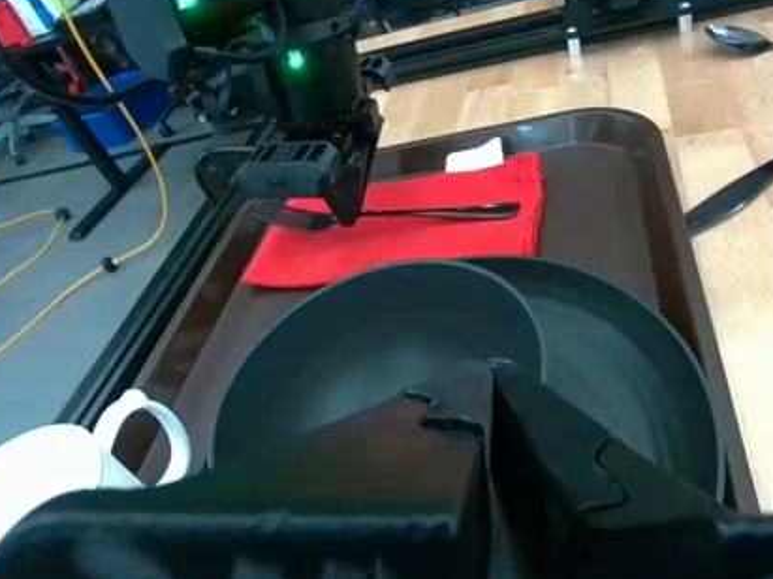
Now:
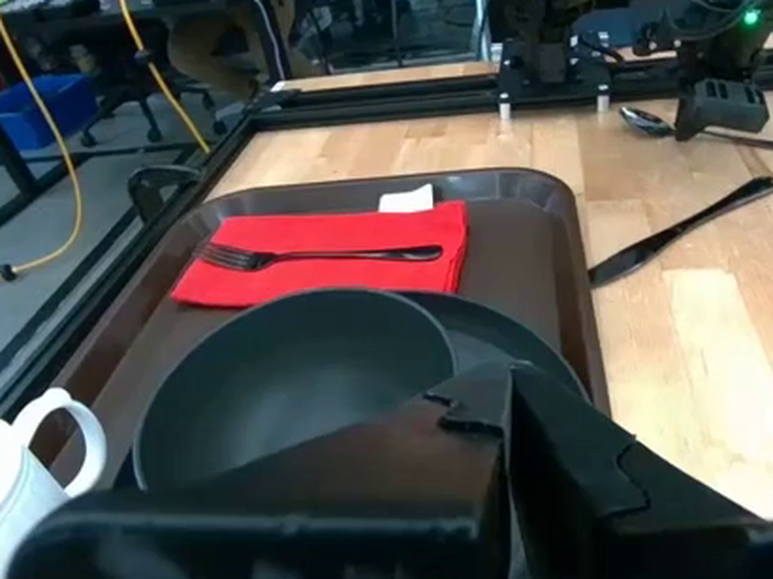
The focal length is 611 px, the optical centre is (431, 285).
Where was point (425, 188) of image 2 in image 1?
[494, 142]
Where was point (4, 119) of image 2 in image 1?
[90, 120]
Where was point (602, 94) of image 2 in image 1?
[684, 14]
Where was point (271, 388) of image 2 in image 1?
[346, 374]
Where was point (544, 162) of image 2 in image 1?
[623, 99]
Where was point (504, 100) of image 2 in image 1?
[573, 35]
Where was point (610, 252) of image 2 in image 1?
[707, 192]
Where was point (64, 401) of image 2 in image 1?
[143, 402]
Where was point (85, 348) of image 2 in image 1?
[163, 344]
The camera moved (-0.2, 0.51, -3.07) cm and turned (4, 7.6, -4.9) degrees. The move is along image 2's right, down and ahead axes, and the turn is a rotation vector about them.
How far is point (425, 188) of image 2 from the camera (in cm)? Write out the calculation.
Match in image 1: (494, 142)
Lens distortion: small
Without the rotation = (494, 142) rotated by (-4, -7.6, 4.9) degrees = (422, 189)
Disparity in x = 422 - 425 = -3 px, too small to triangulate
Depth ≈ 52.6 cm
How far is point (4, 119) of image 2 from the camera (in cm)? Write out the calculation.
Match in image 1: (90, 120)
Lens distortion: small
Without the rotation = (90, 120) rotated by (-4, -7.6, 4.9) degrees = (-2, 119)
Disparity in x = -2 - 4 = -6 px, too small to triangulate
Depth ≈ 281.4 cm
